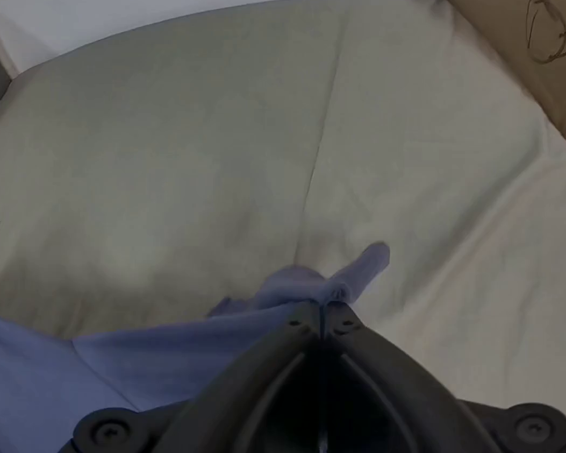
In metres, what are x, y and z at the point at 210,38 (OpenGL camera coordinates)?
(-0.166, 0.390, -0.557)

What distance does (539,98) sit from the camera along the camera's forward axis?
0.352m

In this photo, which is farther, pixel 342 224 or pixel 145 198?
pixel 145 198

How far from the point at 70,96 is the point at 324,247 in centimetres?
64.8

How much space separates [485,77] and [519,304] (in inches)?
15.01

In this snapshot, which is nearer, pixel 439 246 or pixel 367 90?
pixel 439 246

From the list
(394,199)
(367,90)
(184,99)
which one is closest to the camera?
(394,199)

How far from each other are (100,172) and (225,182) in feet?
0.672

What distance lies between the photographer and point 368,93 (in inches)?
15.56

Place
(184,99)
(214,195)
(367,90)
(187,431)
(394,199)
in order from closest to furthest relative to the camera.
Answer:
(187,431) → (394,199) → (214,195) → (367,90) → (184,99)

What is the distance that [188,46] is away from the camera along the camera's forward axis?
554 millimetres

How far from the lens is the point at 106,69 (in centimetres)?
57.1

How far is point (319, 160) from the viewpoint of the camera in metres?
0.344

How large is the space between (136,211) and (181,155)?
9.4 cm

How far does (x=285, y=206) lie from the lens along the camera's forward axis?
32.0 centimetres

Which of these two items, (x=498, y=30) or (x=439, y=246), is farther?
(x=498, y=30)

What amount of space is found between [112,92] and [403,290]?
23.43 inches

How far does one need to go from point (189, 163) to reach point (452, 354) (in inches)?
13.96

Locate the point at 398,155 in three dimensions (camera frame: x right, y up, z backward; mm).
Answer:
(134, 80, -331)

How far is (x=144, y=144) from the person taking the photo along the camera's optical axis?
15.91 inches

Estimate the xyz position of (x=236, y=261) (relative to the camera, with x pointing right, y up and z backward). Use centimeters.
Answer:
(-4.5, -3.5, -29.6)

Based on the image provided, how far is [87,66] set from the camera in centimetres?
60.8

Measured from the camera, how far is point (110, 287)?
0.299 meters
